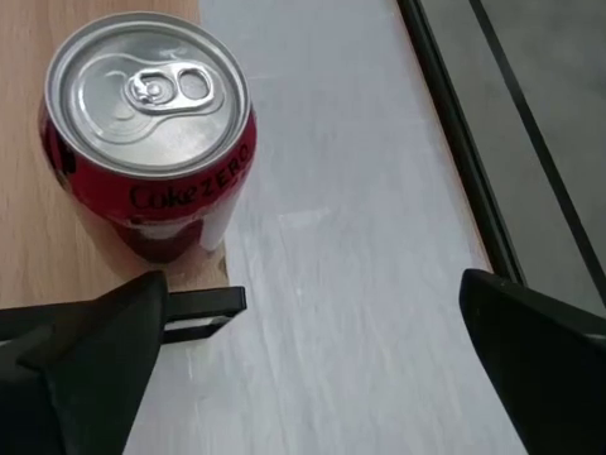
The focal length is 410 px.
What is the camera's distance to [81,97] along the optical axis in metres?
0.105

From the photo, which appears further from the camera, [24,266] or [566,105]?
[566,105]

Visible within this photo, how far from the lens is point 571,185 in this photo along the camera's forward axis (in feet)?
5.762

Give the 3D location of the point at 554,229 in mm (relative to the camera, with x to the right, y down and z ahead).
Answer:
(939, 7, 1602)

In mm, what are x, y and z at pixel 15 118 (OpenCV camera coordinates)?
(-164, -62, 226)

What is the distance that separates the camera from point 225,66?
0.122 m

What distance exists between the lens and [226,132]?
116mm

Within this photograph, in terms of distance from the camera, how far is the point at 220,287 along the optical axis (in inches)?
7.65

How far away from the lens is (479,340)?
0.335 ft

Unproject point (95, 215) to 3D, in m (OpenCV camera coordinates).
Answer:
(-0.063, -0.004, 0.122)

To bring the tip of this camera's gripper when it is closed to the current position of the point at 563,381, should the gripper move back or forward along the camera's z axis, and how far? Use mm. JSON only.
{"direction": "back", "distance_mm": 33}

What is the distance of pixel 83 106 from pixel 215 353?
0.282 metres

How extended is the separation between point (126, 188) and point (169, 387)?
0.269 meters

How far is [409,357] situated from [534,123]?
5.833 feet

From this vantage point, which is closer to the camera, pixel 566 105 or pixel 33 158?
pixel 33 158

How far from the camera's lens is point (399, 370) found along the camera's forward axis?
391 millimetres

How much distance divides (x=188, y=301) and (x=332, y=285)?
230 millimetres

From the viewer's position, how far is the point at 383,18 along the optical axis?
0.557 m

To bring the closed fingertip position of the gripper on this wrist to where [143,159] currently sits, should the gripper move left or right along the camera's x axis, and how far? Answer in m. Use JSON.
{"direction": "left", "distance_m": 0.046}

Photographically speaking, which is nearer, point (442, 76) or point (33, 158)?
point (33, 158)

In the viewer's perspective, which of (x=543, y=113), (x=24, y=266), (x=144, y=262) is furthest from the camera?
(x=543, y=113)

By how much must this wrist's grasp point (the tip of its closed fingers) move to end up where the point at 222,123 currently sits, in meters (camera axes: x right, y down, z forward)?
(-0.027, -0.048, 0.007)

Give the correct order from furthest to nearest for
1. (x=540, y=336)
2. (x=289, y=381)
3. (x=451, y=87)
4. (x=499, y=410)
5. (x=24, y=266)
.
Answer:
1. (x=451, y=87)
2. (x=499, y=410)
3. (x=289, y=381)
4. (x=24, y=266)
5. (x=540, y=336)

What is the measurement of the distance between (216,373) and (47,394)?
303 millimetres

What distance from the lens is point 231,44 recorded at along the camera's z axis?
0.469 meters

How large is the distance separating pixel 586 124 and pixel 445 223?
1.887 metres

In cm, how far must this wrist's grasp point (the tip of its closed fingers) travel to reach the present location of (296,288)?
28.3
